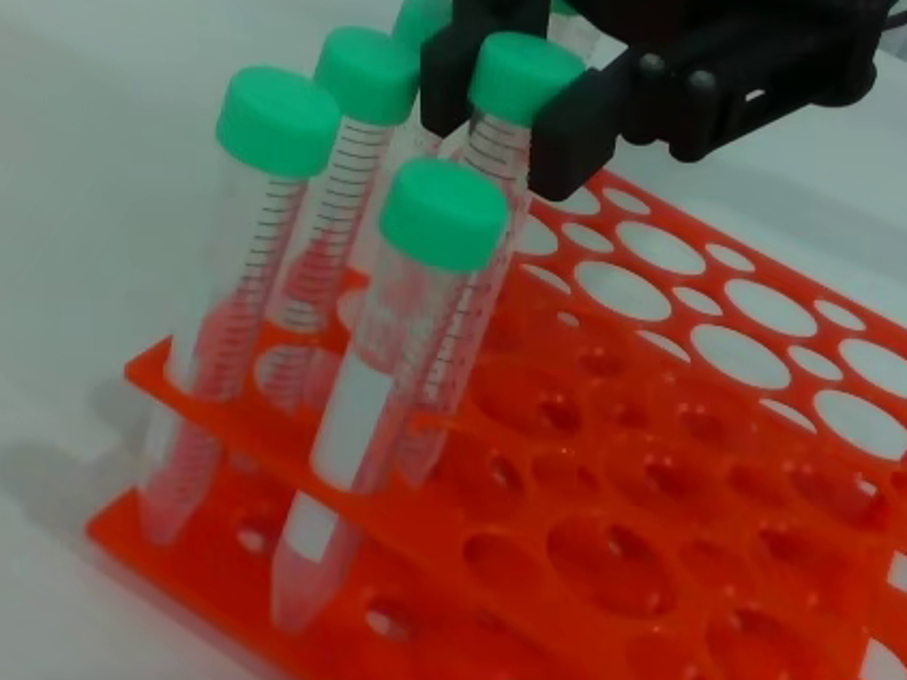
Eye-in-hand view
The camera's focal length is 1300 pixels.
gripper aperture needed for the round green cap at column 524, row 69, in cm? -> I'd estimate 1.6 centimetres.
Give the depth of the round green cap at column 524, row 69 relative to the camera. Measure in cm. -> Somewhere near 24.1 centimetres.
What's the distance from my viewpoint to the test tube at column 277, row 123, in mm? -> I'd say 219 millimetres.
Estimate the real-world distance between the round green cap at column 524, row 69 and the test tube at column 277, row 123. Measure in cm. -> They're about 5.1 centimetres apart.
